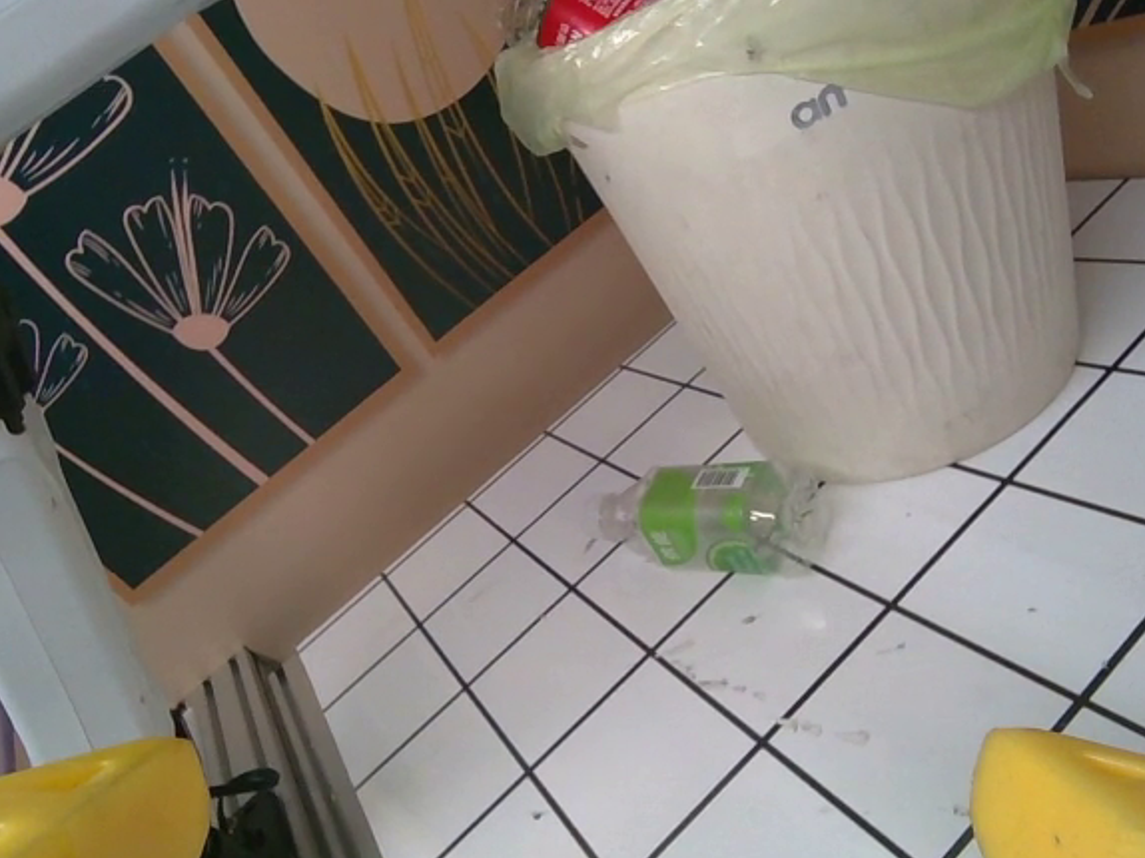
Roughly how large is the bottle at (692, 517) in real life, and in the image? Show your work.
True size ≈ 14.7 cm
Opposite edges: (599, 517), (824, 517)
Size in pixels = 824 − 599 = 225 px
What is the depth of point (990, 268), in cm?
37.6
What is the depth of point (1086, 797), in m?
0.07
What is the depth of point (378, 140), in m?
0.69
